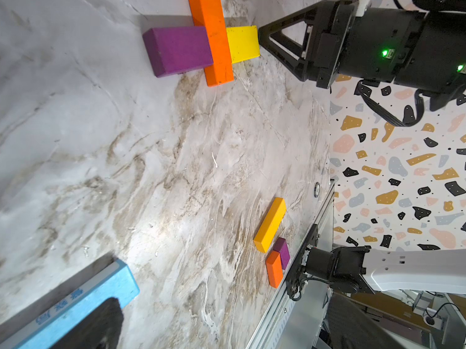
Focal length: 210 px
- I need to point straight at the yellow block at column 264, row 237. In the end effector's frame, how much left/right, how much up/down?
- Move 2.4 inches right and 4.8 inches down.
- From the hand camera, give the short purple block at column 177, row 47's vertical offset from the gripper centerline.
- Jog 4.2 inches up.
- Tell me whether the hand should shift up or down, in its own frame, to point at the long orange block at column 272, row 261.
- The gripper should go down.
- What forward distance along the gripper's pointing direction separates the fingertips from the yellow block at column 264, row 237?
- 7.6 inches more.
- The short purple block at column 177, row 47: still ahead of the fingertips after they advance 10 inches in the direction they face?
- Nope
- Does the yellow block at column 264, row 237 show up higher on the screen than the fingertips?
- Yep.
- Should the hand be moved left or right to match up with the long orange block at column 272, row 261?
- Looks like right.
